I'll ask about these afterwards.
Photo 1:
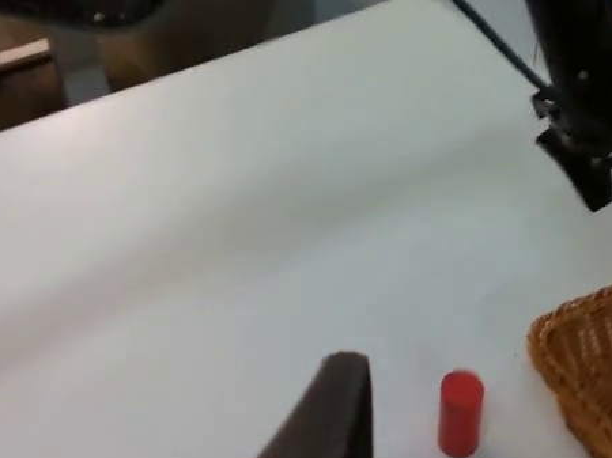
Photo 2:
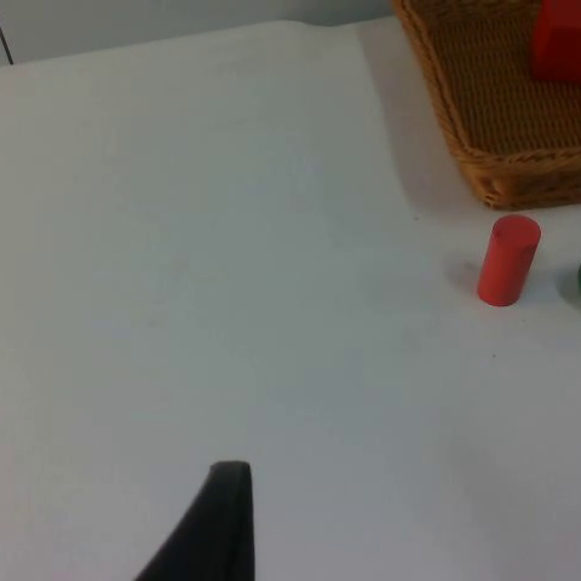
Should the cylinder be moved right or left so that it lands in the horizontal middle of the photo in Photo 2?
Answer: left
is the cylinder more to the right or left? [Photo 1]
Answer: right
